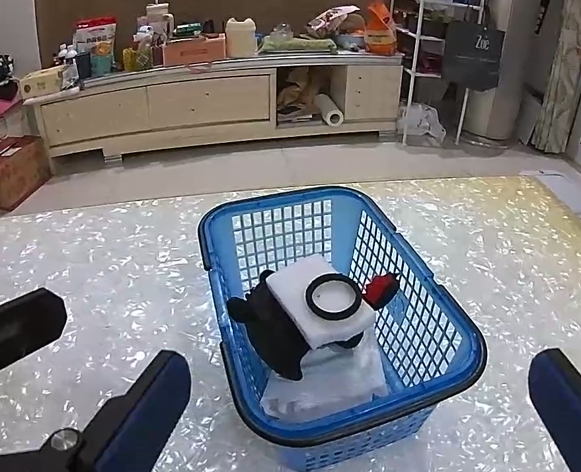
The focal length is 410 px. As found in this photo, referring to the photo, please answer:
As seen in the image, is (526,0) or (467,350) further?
(526,0)

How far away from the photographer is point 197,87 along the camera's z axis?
1762 mm

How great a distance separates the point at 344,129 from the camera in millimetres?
1990

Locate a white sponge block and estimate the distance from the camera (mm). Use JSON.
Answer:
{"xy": [295, 285], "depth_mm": 328}

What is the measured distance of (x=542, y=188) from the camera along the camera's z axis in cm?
76.6

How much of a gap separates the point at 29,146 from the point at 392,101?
5.947ft

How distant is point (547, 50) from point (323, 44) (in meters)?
1.254

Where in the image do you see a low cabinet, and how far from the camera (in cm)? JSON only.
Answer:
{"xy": [221, 110], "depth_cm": 185.5}

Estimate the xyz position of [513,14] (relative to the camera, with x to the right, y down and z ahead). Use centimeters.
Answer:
(110.1, -116.5, 162.7)

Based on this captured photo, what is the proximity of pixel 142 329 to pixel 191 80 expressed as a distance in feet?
4.934

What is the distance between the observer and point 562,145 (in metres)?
1.971

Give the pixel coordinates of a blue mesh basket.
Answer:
[424,314]

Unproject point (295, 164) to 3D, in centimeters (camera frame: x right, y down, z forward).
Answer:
(1.7, -31.7, 179.9)

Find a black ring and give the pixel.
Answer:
[334, 297]

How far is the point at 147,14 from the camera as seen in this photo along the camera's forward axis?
1679 millimetres

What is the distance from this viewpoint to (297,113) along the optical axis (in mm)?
2003

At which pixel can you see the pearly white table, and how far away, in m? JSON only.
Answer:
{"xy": [95, 275], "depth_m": 0.593}

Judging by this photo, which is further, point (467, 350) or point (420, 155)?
point (420, 155)

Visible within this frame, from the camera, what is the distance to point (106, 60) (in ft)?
5.485

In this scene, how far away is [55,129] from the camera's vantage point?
173.0 cm

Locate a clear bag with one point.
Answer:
(324, 381)

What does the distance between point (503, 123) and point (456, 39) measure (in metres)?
0.641
